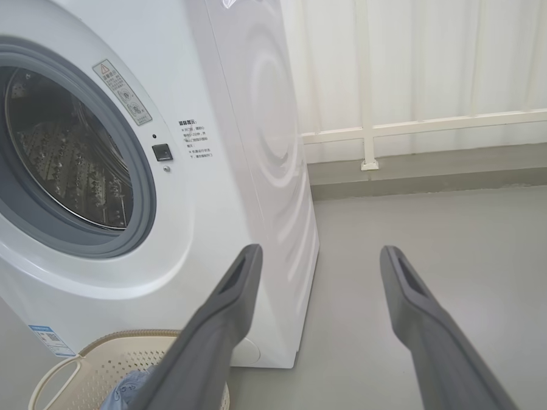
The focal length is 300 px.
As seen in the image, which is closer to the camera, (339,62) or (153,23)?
(153,23)

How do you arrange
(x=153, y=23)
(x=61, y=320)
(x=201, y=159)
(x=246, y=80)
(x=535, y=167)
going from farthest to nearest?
1. (x=535, y=167)
2. (x=61, y=320)
3. (x=246, y=80)
4. (x=201, y=159)
5. (x=153, y=23)

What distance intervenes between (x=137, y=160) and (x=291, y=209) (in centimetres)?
30.3

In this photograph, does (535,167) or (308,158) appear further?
(308,158)

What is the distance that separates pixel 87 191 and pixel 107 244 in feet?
1.026

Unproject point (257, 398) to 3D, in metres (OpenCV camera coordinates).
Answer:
(-0.034, 0.378, 0.561)

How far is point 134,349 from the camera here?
61.2cm

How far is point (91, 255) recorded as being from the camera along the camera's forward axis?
22.03 inches

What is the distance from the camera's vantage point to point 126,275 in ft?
1.845

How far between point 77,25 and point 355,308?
0.701 metres

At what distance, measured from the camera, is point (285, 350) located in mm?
546

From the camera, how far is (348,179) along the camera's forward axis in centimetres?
122.0

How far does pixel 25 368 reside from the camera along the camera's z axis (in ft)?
2.553

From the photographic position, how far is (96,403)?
0.572 metres

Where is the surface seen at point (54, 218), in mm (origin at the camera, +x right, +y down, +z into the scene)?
(-411, 26, 607)

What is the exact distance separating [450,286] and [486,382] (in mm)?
763

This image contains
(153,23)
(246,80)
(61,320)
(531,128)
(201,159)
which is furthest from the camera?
(531,128)

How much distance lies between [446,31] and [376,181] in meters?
0.581

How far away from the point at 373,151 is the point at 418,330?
126.8 centimetres

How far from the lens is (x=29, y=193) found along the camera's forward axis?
0.602 meters

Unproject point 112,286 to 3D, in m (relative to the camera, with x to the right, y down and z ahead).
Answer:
(-0.300, 0.153, 0.584)

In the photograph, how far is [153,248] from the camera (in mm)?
517

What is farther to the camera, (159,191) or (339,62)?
(339,62)
